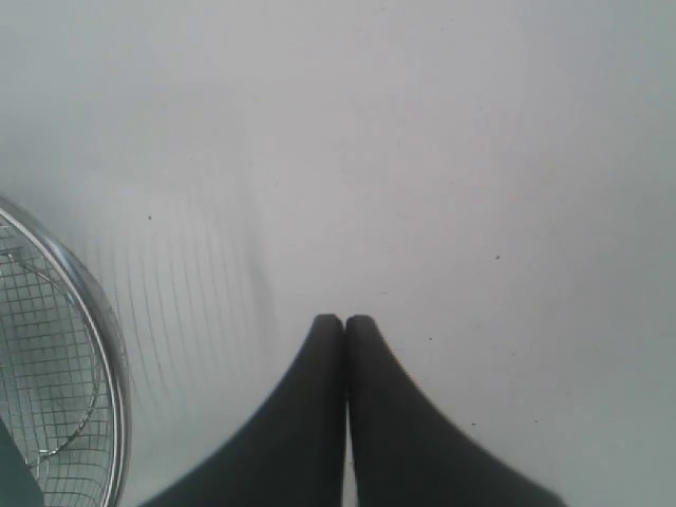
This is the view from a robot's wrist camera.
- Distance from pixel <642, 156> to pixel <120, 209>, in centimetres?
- about 23.0 cm
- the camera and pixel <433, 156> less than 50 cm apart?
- yes
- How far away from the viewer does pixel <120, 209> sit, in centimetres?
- about 24.6 cm
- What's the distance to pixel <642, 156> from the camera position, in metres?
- about 0.215 m
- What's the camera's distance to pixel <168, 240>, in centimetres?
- about 24.4 cm
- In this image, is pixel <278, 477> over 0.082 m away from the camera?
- no
